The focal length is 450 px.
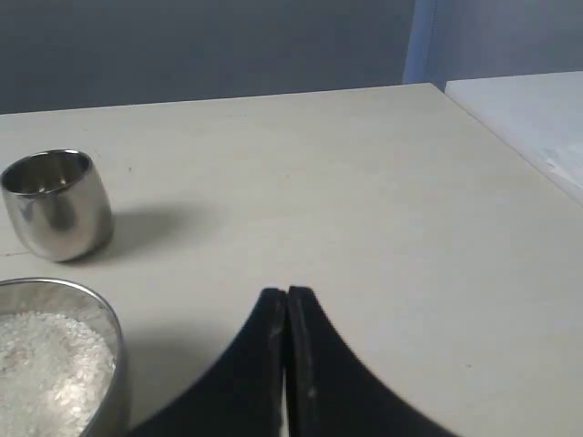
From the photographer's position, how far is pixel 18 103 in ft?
2.788

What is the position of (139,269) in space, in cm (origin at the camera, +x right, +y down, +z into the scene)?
(-12.5, 5.7, 37.3)

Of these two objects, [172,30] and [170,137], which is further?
[172,30]

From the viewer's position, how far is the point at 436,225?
41.7 cm

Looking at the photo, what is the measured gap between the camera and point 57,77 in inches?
32.81

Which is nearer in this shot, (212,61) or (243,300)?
(243,300)

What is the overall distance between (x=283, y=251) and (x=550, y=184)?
0.956 feet

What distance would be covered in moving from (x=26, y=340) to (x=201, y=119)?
385 millimetres

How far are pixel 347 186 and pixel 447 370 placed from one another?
217 millimetres

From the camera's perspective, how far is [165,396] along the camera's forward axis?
283mm

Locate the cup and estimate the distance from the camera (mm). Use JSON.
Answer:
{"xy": [57, 205], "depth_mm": 340}

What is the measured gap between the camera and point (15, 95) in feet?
2.751

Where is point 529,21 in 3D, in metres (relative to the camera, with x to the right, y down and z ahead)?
(0.517, -0.387, 0.979)

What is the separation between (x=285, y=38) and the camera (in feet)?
2.840

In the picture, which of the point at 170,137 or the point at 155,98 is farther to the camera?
the point at 155,98

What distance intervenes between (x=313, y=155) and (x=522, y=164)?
229mm

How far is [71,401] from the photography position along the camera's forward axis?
0.238 metres

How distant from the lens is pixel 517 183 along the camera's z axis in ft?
1.539

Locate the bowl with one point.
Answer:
(114, 338)
